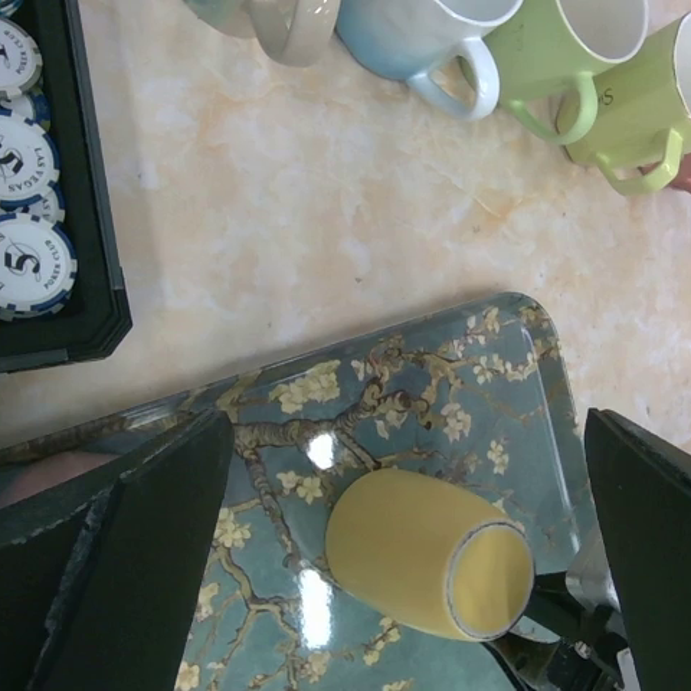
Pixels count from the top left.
> Say how far the tool tip is from the yellow mug @ (428, 553). Answer in cm. Round it.
16 centimeters
> How far away from the viewer does the white mug @ (402, 35) sit? Answer in cm. Round it.
35 centimeters
